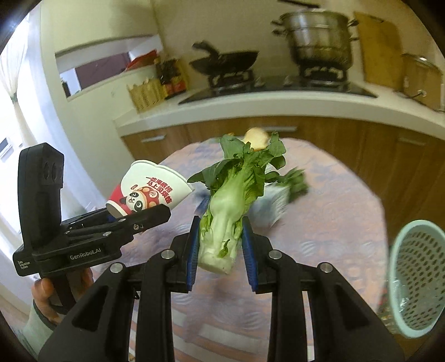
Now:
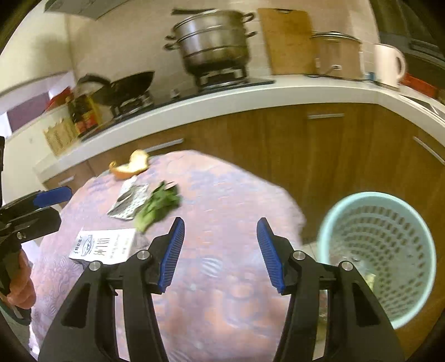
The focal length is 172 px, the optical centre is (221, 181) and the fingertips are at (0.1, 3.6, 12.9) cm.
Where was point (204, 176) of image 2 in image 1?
[325, 171]
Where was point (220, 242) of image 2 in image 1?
[342, 232]
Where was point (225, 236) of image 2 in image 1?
[346, 228]
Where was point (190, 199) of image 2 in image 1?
[316, 190]
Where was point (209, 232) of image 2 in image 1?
[333, 221]
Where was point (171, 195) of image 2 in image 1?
[302, 181]
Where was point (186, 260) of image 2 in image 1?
[315, 242]
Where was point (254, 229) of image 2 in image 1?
[366, 226]
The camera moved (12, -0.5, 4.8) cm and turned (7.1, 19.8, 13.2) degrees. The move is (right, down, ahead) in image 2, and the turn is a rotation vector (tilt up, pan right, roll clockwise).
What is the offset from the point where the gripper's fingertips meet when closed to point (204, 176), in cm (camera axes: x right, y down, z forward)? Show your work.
Match in image 1: (325, 171)
Lens distortion: too large to triangulate
Estimated depth ≈ 30.4 cm
Right of the camera ≈ -3.2 cm
Down from the camera ≈ -0.9 cm
From the fingertips = (right, down, depth) − fingertips = (-3.2, -0.9, 30.4) − (0.1, 3.6, 12.9) = (-3.3, -4.5, 17.5) cm
If I closed now, would that point be between the fingertips? no
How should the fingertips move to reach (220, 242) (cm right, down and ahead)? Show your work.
Match in image 1: (342, 232)
Lens distortion: too large to triangulate
Estimated depth ≈ 19.7 cm
Right of the camera ≈ -0.2 cm
Down from the camera ≈ 7.3 cm
From the fingertips = (right, down, depth) − fingertips = (-0.2, 7.3, 19.7) − (0.1, 3.6, 12.9) = (-0.3, 3.7, 6.8) cm
If I closed now, would that point be between the fingertips? no
